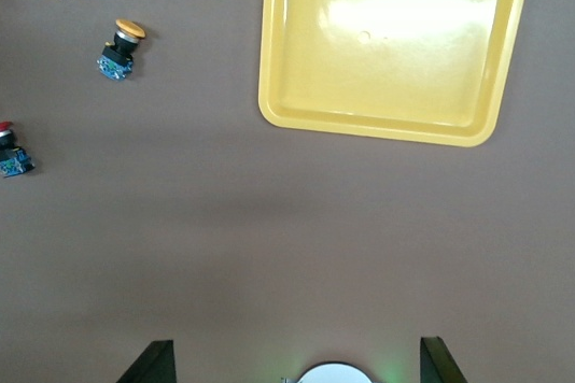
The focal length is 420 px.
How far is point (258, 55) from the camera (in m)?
0.585
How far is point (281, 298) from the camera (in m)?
0.703
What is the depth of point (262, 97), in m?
0.577
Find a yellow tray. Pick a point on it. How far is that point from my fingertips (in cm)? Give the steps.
Where the fingertips would meet: pixel (298, 345), depth ≈ 16.4 cm
Yellow tray: pixel (391, 28), depth ≈ 56.7 cm
Ahead = object depth − fingertip depth = 56.7 − 16.4 = 40.3 cm
Right of the fingertips ≈ 10.1 cm
Down from the fingertips ≈ -28.6 cm
Distance = √(ahead² + right² + down²) = √(40.3² + 10.1² + (-28.6)²) = 50.4 cm
